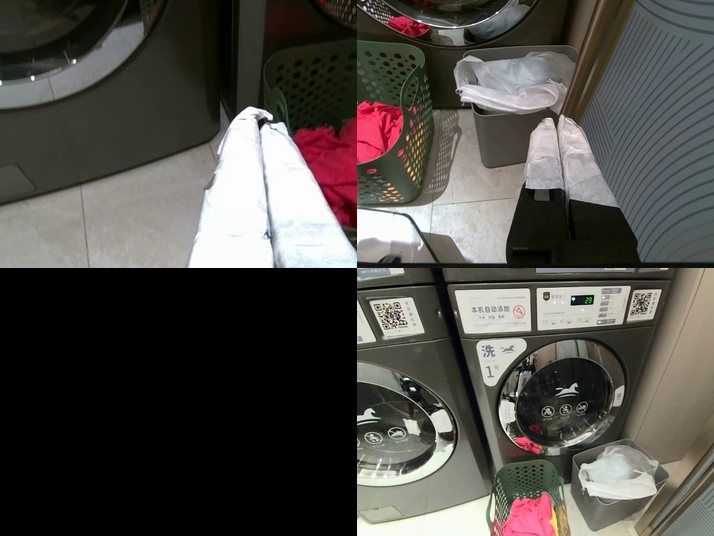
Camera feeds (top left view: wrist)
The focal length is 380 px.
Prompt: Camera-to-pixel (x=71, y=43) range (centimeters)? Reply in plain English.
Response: Relative to the camera, pixel (x=71, y=43) sits at a depth of 67.6 cm.

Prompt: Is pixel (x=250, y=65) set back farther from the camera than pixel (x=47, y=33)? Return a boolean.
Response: true

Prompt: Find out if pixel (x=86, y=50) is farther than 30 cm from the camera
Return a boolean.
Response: true

